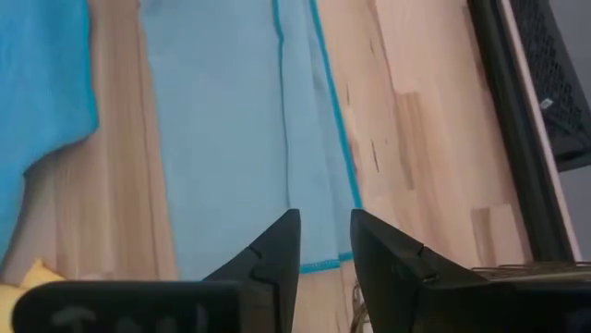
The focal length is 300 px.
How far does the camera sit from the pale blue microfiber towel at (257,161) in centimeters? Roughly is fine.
~26 cm

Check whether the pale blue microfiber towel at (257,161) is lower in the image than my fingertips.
No

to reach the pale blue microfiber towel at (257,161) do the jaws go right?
No

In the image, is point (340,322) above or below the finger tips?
Below

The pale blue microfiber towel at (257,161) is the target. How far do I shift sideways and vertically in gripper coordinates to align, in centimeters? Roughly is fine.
Left: 5 cm and down: 3 cm

